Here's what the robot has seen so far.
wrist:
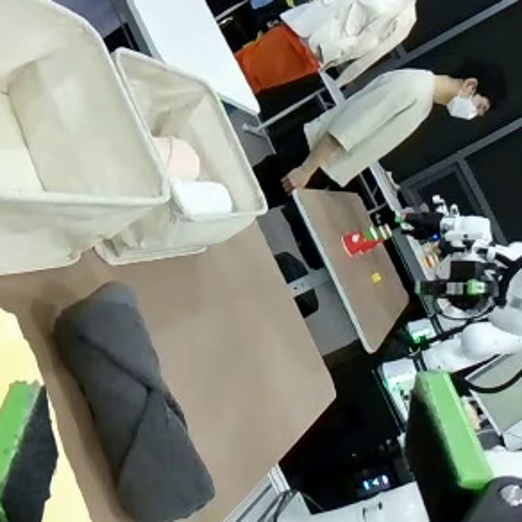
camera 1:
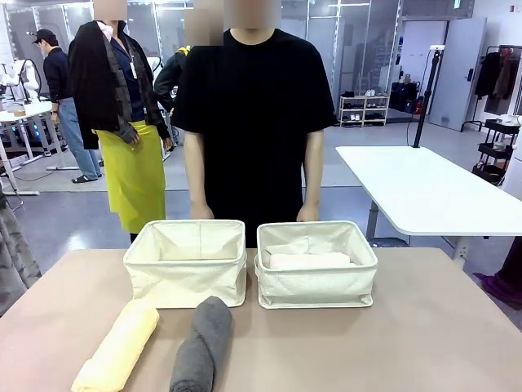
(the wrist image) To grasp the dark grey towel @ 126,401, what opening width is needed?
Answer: approximately 7.1 centimeters
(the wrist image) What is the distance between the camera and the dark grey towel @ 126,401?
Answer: approximately 52.2 centimeters
